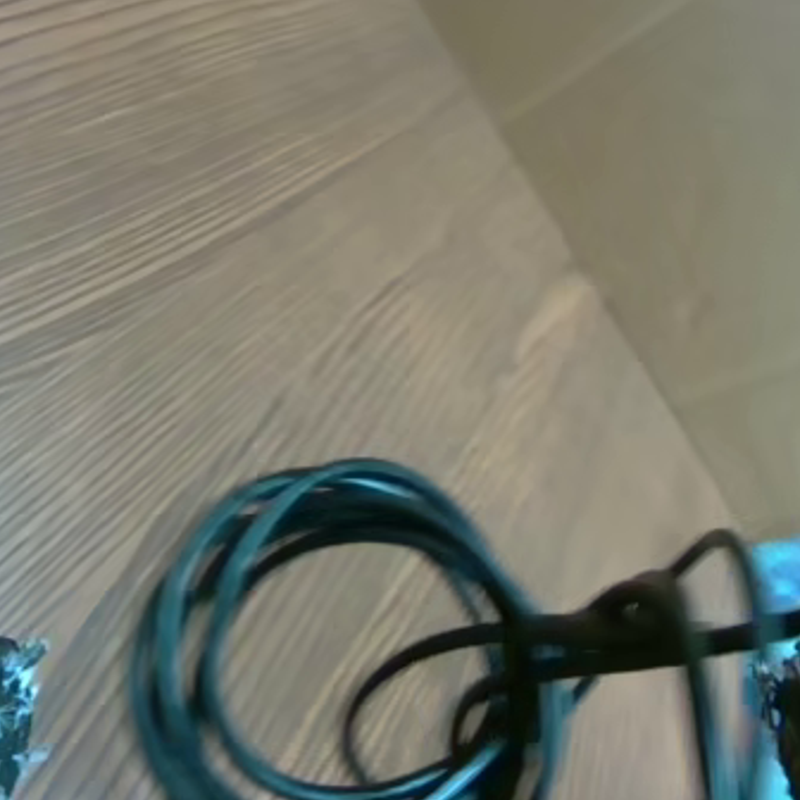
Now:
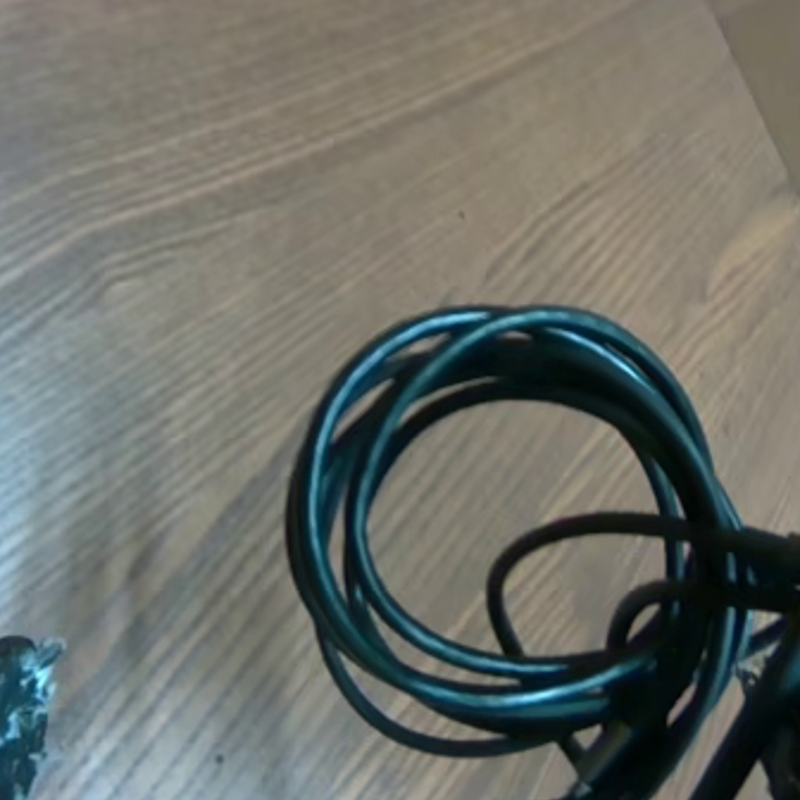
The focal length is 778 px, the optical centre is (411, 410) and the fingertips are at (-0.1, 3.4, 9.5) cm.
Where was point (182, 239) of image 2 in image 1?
[19, 371]
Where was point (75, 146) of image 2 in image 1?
out of view
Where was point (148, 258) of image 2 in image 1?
out of view
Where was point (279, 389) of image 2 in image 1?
[127, 501]
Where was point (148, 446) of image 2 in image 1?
[3, 572]
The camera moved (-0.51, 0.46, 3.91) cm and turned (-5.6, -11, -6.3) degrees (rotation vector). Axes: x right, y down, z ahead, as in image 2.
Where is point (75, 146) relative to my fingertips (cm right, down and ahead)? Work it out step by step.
Same point in image 1: out of view, so can't triangulate
Depth ≈ 28.6 cm
Right of the camera ≈ -12.5 cm
Down from the camera ≈ -9.8 cm
From the fingertips = (right, down, depth) − fingertips = (-12.5, -9.8, 28.6) − (-0.1, 3.4, 9.5) = (-12.4, -13.2, 19.1) cm
Would the fingertips close on that exact spot? no
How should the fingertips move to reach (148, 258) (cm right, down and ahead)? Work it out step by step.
Same point in image 1: out of view, so can't triangulate
Depth ≈ 29.6 cm
Right of the camera = (x − centre x) × depth / focal length = (148 − 411) × 29.6 / 778 = -10.0 cm
Down from the camera = (y − centre y) × depth / focal length = (258 − 410) × 29.6 / 778 = -5.8 cm
From the fingertips = (right, down, depth) − fingertips = (-10.0, -5.8, 29.6) − (-0.1, 3.4, 9.5) = (-9.9, -9.2, 20.1) cm
Would the fingertips close on that exact spot? no
